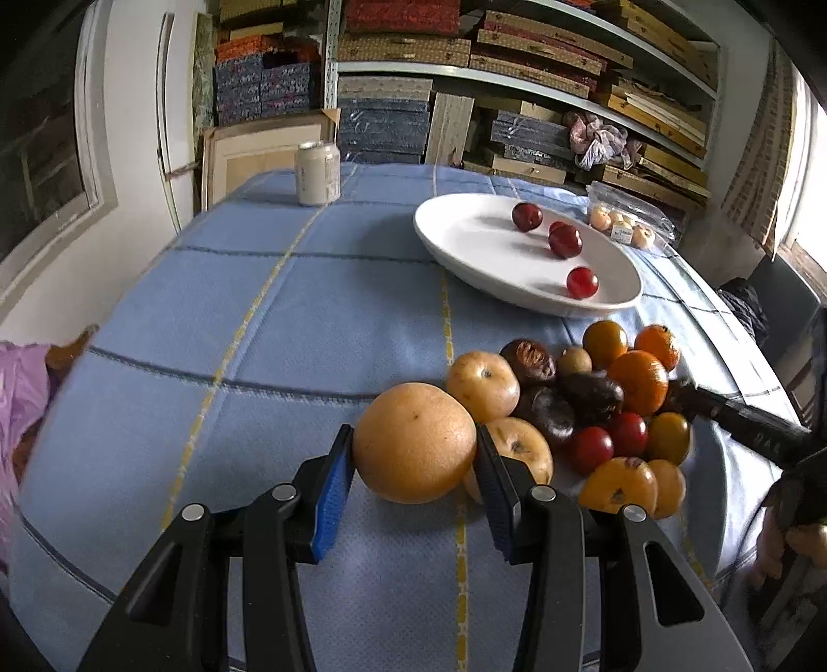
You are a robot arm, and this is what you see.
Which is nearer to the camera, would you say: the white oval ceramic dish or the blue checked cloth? the blue checked cloth
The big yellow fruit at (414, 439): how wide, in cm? 4.0 cm
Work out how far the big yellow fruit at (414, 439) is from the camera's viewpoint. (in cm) 9.7 cm
